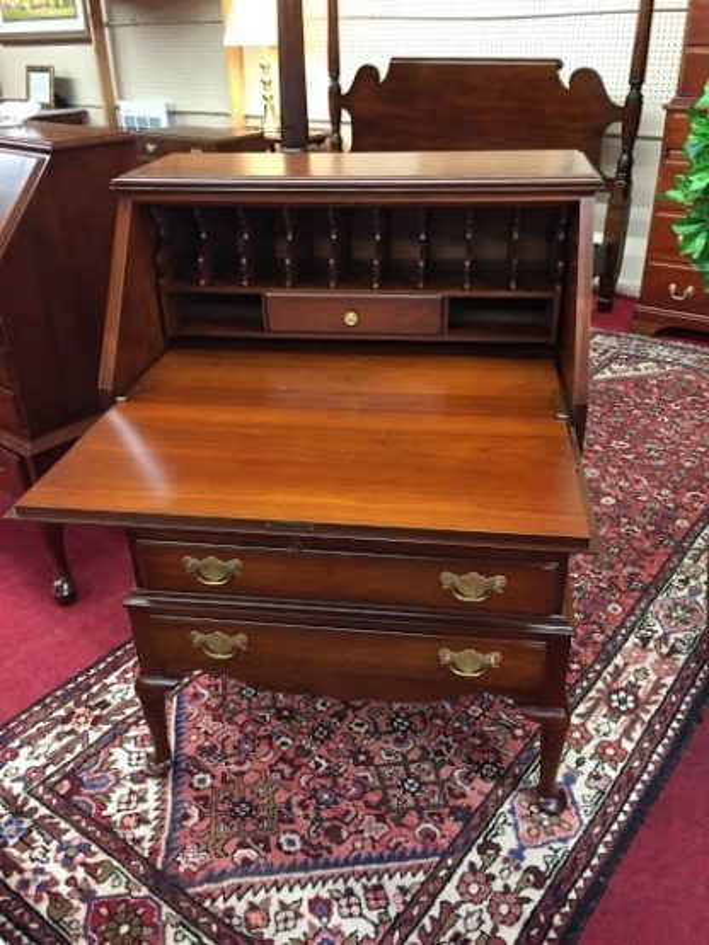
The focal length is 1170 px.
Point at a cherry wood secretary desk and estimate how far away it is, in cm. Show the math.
Position in the image: (345, 423)
Endpoints: (345, 698), (350, 157)
Size in the image = sqrt((350 - 345)^2 + (698 - 157)^2) = 541 px
Real size ≈ 95.9 cm
Depth = focal length * real size / size in the image = 1170 * 95.9 / 541 = 207.4 cm
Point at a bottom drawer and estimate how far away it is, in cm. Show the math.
Position in the image: (343, 656)
Endpoints: (138, 646), (554, 663)
Size in the image = sqrt((554 - 138)^2 + (663 - 646)^2) = 416 px
Real size ≈ 72.5 cm
Depth = focal length * real size / size in the image = 1170 * 72.5 / 416 = 203.9 cm
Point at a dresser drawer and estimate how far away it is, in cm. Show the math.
Position in the image: (353, 578)
Endpoints: (138, 564), (561, 588)
Size in the image = sqrt((561 - 138)^2 + (588 - 564)^2) = 424 px
Real size ≈ 70.4 cm
Depth = focal length * real size / size in the image = 1170 * 70.4 / 424 = 194.3 cm
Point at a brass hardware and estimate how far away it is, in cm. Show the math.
Position in the image: (472, 586)
Endpoints: (440, 581), (505, 586)
Size in the image = sqrt((505 - 440)^2 + (586 - 581)^2) = 65 px
Real size ≈ 10.6 cm
Depth = focal length * real size / size in the image = 1170 * 10.6 / 65 = 190.8 cm
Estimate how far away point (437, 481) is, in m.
1.862
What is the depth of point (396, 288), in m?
2.247
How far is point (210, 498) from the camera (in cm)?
183.9
